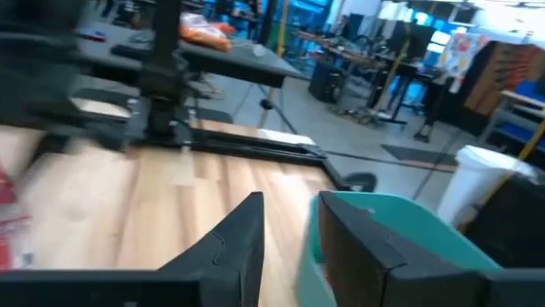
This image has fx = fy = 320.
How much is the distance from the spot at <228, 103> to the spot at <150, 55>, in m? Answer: about 2.873 meters
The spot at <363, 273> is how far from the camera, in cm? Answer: about 7.0 centimeters
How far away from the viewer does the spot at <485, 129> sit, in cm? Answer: about 446.8 centimeters
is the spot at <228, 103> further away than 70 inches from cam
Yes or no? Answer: yes
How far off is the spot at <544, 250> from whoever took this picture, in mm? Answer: about 1760 millimeters
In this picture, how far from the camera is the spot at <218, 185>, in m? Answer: about 0.544 meters
